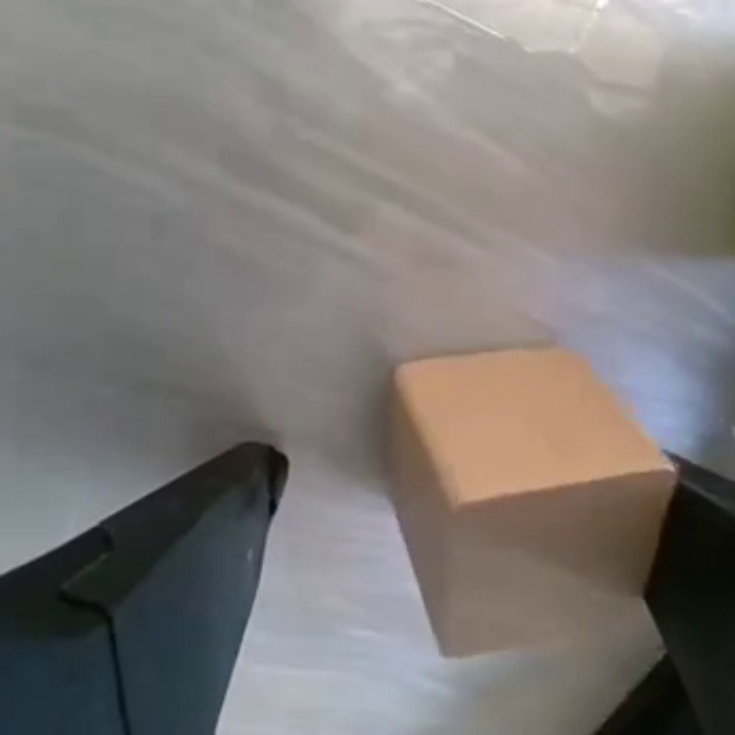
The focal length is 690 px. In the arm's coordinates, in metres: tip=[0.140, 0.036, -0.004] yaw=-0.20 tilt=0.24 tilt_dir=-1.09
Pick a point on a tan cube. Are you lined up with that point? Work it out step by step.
Tan cube: at (526, 492)
Where the gripper would land: (452, 473)
Offset right in the image ≈ 0.003 m
Offset up in the image ≈ 0.016 m (measured parallel to the ground, though from here the point appears below the landing spot)
Image right, in the arm's axes = (cos(yaw), sin(yaw)) = (cos(-0.20), sin(-0.20)) = (0.980, -0.199)
Image up, in the arm's axes = (-sin(yaw), cos(yaw)) = (0.199, 0.980)
Move = offset right × image right + offset up × image up = 0.003 × (0.980, -0.199) + 0.016 × (0.199, 0.980) = (0.006, 0.015) m
New position = tip + move = (0.140, 0.036) + (0.006, 0.015) = (0.146, 0.051) m
Length of the move = √(0.006² + 0.015²) = 0.016 m
Lined up (within 0.02 m)? 0.016 < 0.02, so yes
